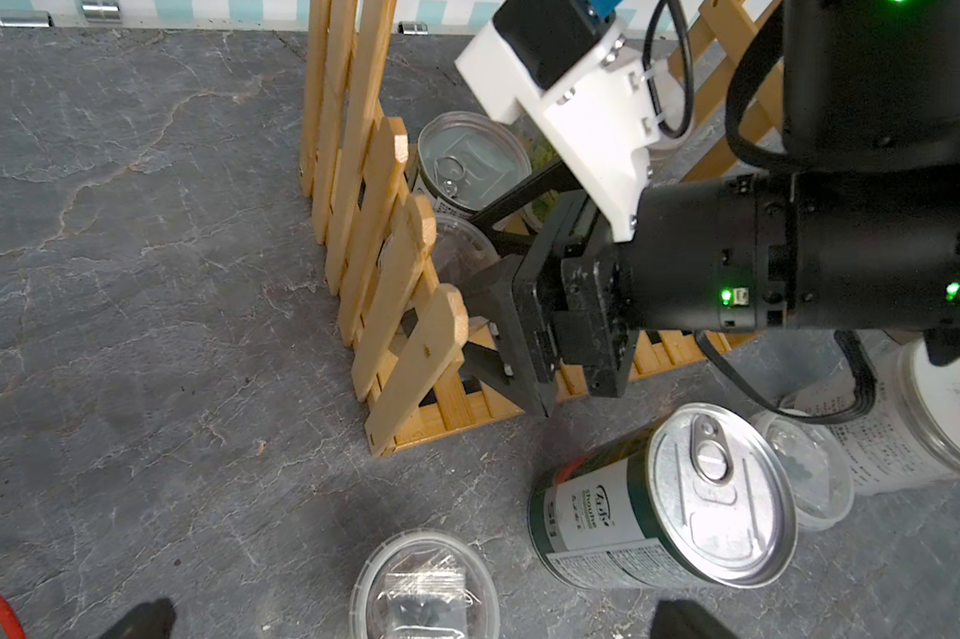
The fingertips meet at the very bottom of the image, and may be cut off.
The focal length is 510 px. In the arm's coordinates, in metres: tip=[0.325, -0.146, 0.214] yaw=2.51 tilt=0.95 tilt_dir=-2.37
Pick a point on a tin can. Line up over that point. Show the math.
Tin can: at (672, 508)
Spot straight below the gripper: (323, 623)
Offset right in the image ~ 0.136 m
Offset up in the image ~ 0.041 m
Image right, in the arm's axes = (cos(yaw), sin(yaw)) = (cos(2.51), sin(2.51)) = (-0.807, 0.590)
Image up, in the arm's axes = (-sin(yaw), cos(yaw)) = (-0.590, -0.807)
Move = offset right * image right + offset up * image up = 0.136 * (-0.807, 0.590) + 0.041 * (-0.590, -0.807) = (-0.134, 0.047) m
New position = tip + move = (0.325, -0.146) + (-0.134, 0.047) = (0.191, -0.099) m
Length of the move = sqrt((-0.134)**2 + 0.047**2) = 0.142 m
Already lined up (within 0.02 m)? 0.142 >= 0.02, so no
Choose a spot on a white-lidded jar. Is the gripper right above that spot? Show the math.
White-lidded jar: at (943, 427)
Spot straight below the gripper: (323, 623)
Offset right in the image ~ 0.350 m
Offset up in the image ~ 0.095 m
Image right, in the arm's axes = (cos(yaw), sin(yaw)) = (cos(2.51), sin(2.51)) = (-0.807, 0.590)
Image up, in the arm's axes = (-sin(yaw), cos(yaw)) = (-0.590, -0.807)
Move = offset right * image right + offset up * image up = 0.350 * (-0.807, 0.590) + 0.095 * (-0.590, -0.807) = (-0.338, 0.130) m
New position = tip + move = (0.325, -0.146) + (-0.338, 0.130) = (-0.013, -0.016) m
Length of the move = sqrt((-0.338)**2 + 0.130**2) = 0.362 m
Lined up (within 0.02 m)? 0.362 >= 0.02, so no
